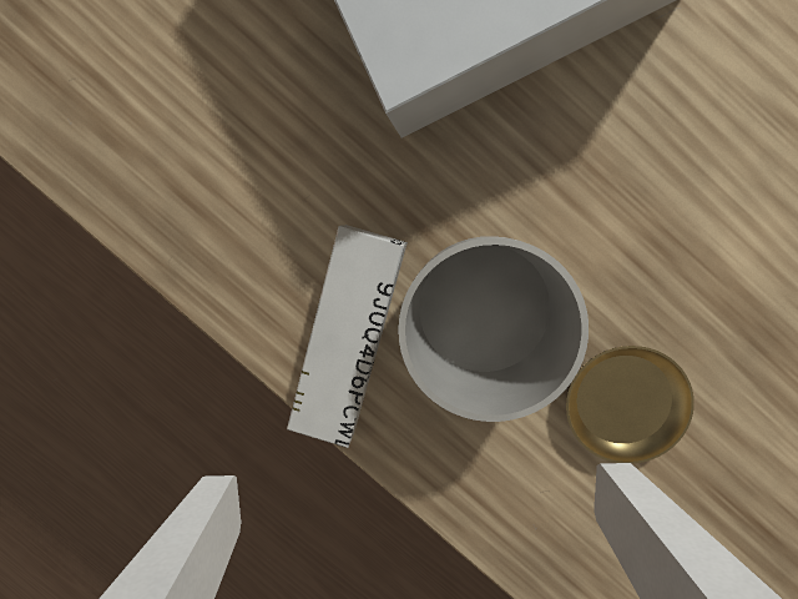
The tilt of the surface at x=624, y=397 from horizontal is 0 degrees.
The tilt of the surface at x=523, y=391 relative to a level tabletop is 88 degrees.
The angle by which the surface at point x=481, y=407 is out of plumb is 1 degree.
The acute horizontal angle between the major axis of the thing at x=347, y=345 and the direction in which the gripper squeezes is 73 degrees.
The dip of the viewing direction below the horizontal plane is 79 degrees.
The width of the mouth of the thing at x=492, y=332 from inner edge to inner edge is 3 inches.
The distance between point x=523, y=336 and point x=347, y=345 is 4 inches.
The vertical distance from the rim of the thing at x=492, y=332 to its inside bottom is 2 inches.
